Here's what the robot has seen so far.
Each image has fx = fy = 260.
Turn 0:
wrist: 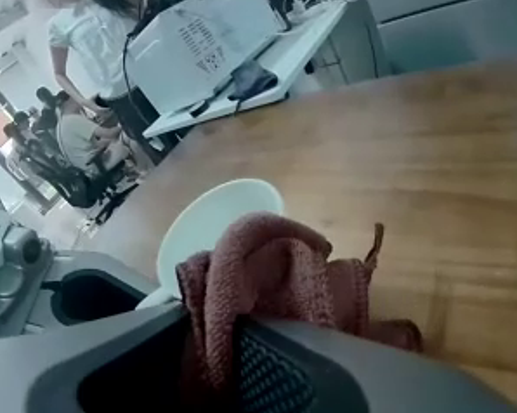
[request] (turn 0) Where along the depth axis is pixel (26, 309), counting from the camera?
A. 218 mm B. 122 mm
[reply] B.
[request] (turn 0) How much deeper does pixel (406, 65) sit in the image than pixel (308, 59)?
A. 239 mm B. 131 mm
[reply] A.
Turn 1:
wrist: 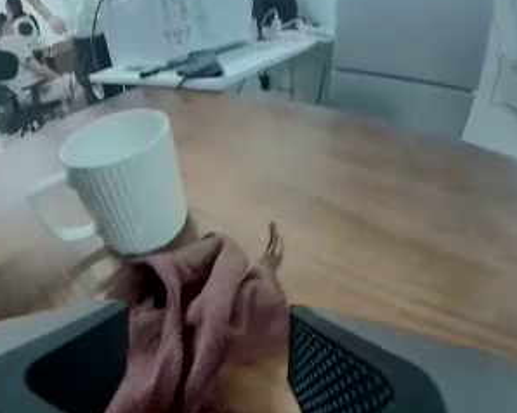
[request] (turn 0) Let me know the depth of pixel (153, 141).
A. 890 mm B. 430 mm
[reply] A.
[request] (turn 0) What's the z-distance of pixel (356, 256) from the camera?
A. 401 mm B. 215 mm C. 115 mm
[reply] B.
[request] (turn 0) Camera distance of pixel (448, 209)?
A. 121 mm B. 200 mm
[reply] B.
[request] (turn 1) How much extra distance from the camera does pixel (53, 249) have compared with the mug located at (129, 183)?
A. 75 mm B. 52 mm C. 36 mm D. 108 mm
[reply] C.
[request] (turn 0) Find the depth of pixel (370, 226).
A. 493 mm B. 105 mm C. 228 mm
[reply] C.
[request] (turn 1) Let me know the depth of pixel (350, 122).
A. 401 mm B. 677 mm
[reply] A.
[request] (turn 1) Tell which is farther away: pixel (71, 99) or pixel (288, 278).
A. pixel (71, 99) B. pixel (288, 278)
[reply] A.
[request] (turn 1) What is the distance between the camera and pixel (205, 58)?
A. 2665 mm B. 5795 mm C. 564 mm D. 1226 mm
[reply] C.
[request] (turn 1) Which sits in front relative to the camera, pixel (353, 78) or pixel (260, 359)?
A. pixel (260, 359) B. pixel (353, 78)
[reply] A.
